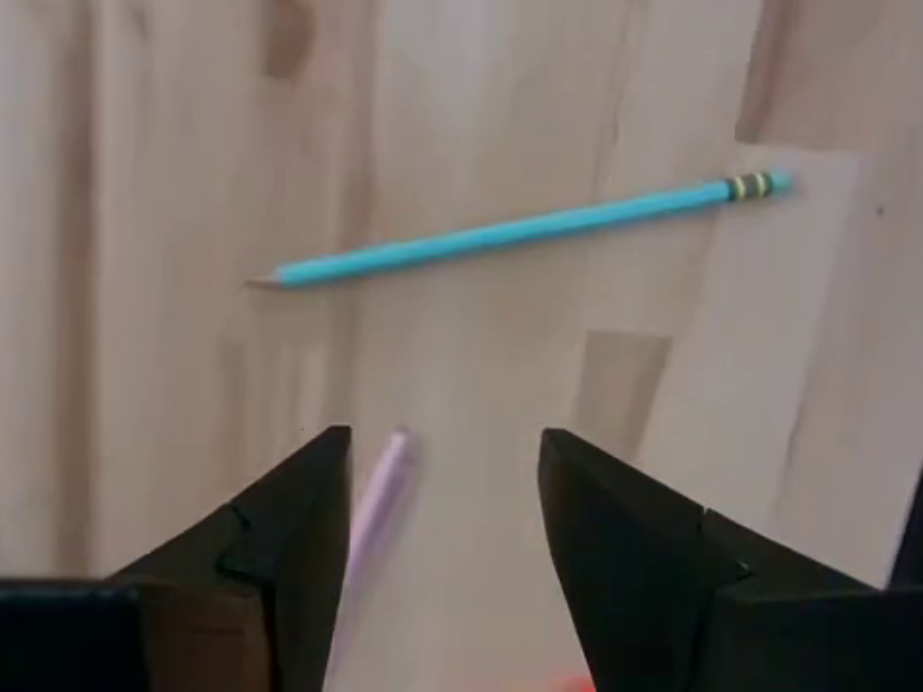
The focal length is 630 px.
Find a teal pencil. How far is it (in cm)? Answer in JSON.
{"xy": [381, 258], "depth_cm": 22.1}
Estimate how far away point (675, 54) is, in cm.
20.5
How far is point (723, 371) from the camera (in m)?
0.226
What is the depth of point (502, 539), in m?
0.243
